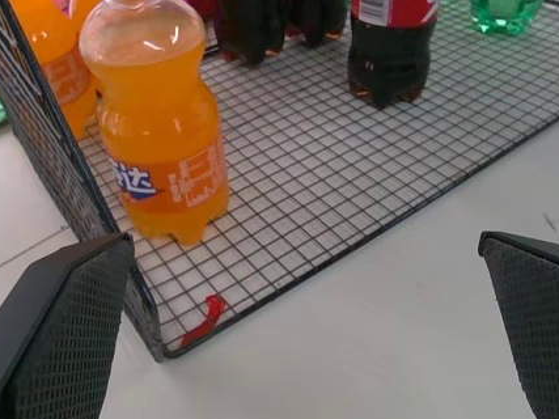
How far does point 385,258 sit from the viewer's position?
0.282 m

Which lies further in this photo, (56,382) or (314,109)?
(314,109)

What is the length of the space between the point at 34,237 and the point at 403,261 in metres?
0.217

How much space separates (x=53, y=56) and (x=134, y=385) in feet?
0.756

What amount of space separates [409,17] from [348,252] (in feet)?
0.539

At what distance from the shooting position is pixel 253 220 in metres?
0.309

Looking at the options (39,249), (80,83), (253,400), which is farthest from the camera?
(80,83)

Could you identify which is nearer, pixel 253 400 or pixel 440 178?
pixel 253 400

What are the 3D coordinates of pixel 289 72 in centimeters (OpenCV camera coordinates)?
(0.9, -11.6, 43.6)

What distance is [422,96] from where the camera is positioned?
40.1 cm

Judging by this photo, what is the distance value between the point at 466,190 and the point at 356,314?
0.385 feet

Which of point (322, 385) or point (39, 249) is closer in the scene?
point (322, 385)

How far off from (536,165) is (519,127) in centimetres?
4.4

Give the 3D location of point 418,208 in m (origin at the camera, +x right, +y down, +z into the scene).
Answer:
(0.082, 0.000, 0.308)

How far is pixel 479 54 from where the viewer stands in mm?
445

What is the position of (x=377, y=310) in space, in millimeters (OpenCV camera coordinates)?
(48, 50, 258)

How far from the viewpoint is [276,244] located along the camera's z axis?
0.293 meters

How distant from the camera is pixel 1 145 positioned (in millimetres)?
379

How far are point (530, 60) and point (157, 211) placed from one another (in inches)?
13.45

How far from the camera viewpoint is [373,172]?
0.336 metres

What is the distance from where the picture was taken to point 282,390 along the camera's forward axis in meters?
0.228

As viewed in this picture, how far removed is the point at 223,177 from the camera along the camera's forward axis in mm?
285

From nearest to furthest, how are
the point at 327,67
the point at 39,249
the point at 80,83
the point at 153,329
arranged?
1. the point at 153,329
2. the point at 39,249
3. the point at 80,83
4. the point at 327,67
